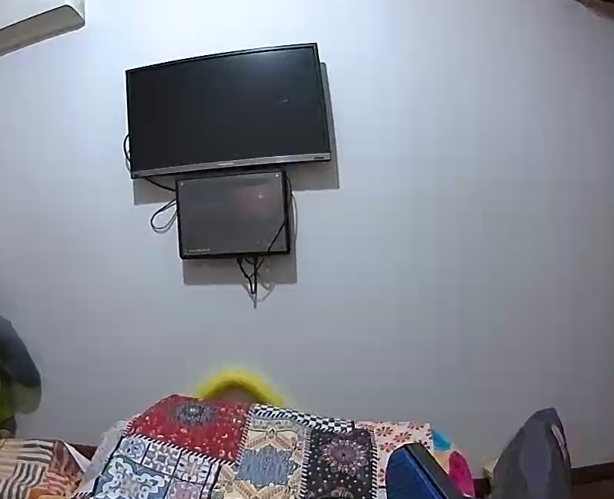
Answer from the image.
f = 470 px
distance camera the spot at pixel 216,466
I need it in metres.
Approx. 0.86 meters.
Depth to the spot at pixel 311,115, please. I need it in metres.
Approx. 1.62 meters.
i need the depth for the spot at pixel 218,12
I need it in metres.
Approx. 1.70 meters.
